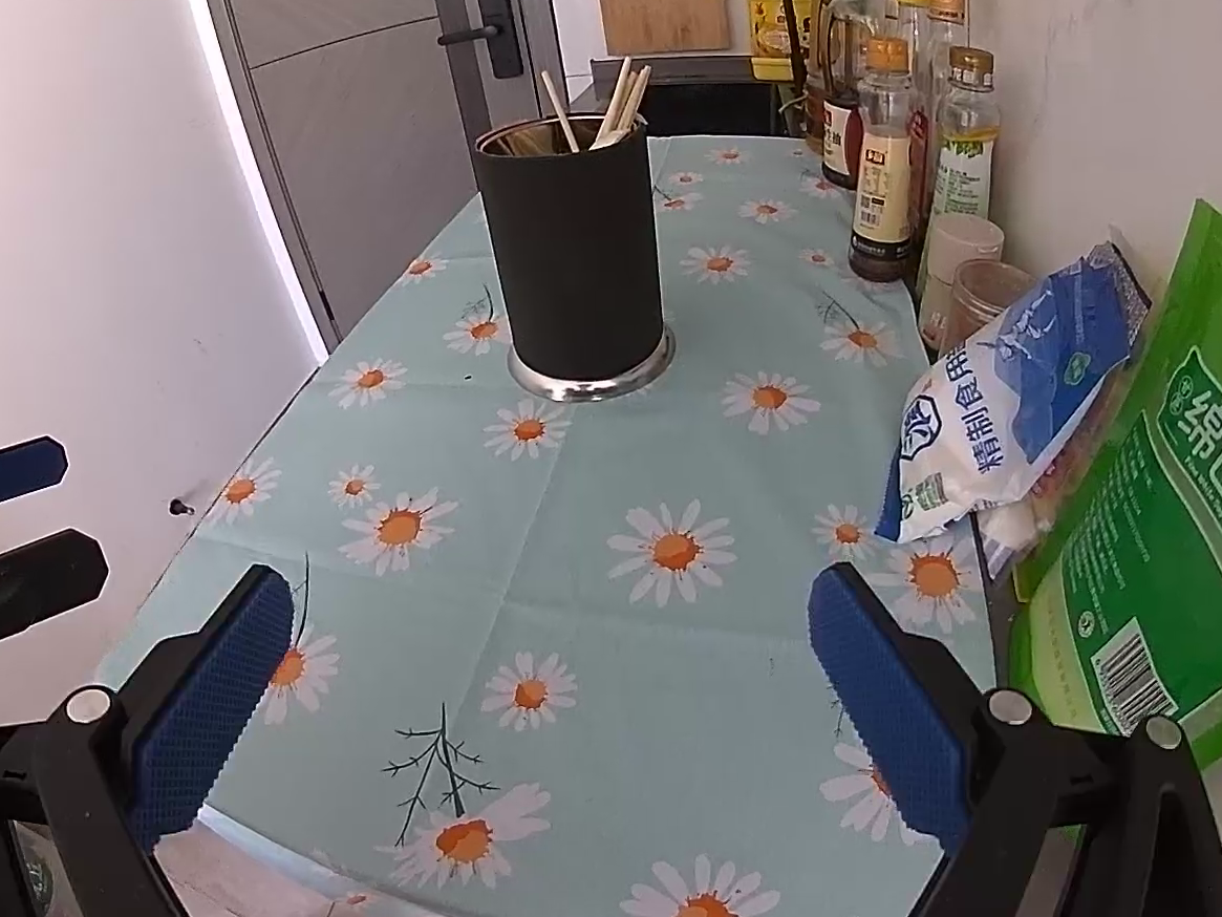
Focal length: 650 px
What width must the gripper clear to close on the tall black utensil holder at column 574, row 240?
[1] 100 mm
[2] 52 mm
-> [1]
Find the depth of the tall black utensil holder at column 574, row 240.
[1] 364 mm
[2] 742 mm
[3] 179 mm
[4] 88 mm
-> [1]
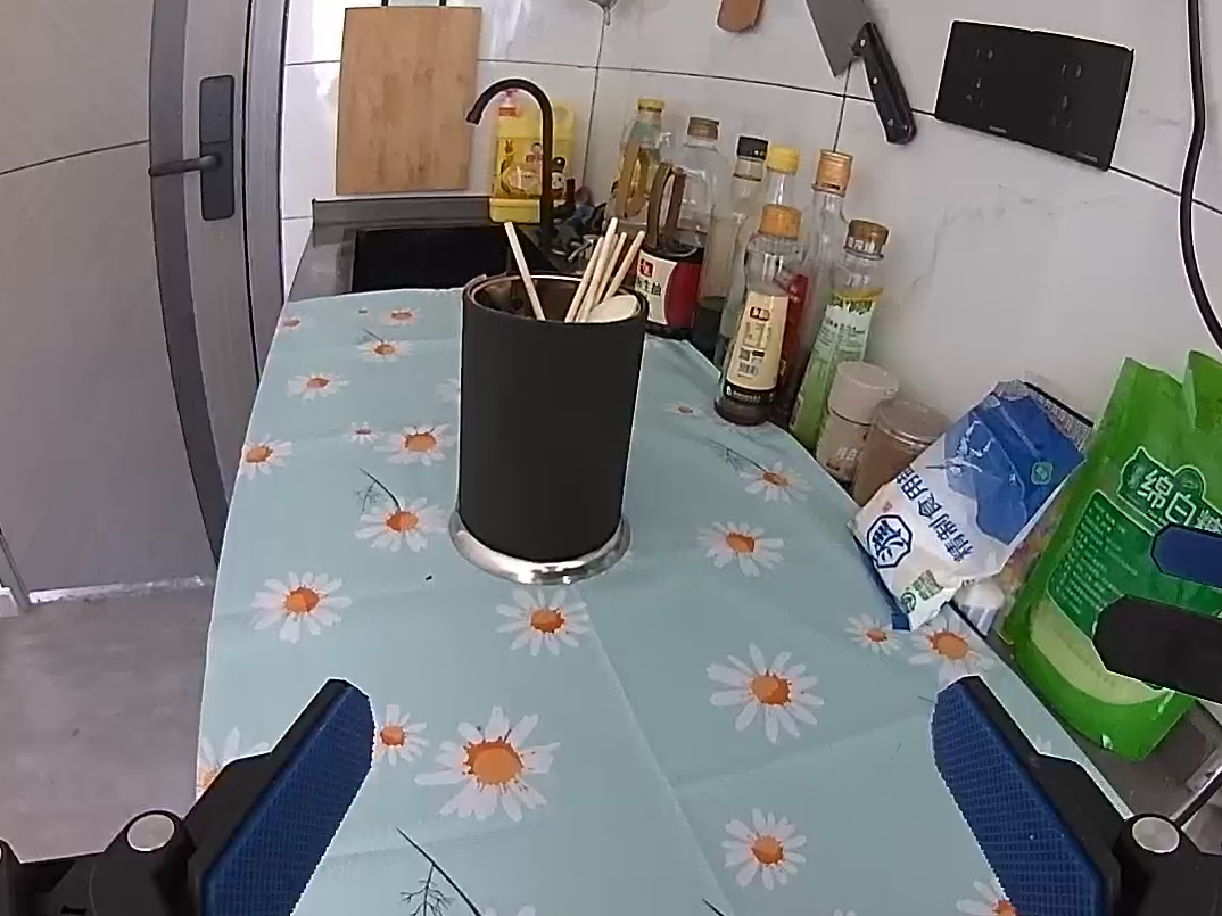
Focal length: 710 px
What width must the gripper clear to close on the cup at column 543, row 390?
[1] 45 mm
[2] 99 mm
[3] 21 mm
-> [2]
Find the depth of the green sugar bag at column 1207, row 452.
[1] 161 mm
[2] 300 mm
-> [2]
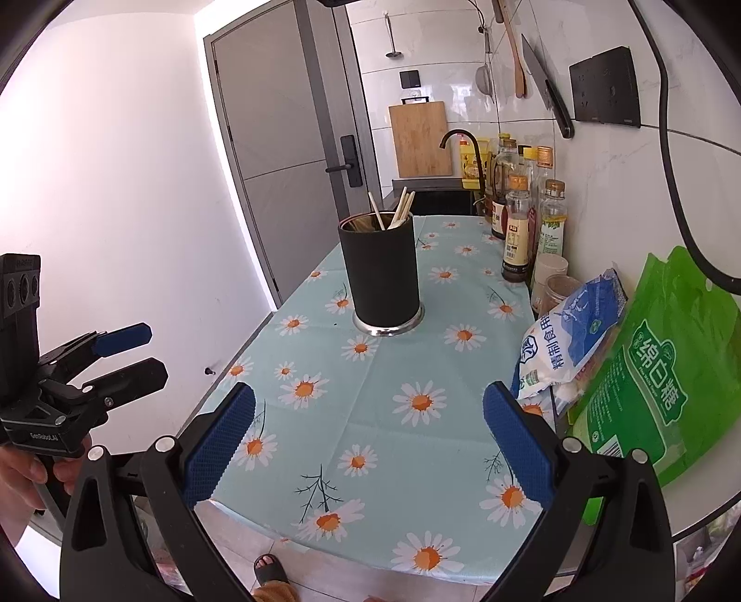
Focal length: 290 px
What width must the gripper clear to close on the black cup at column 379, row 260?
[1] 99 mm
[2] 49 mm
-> [1]
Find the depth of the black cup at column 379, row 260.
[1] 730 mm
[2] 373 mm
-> [2]
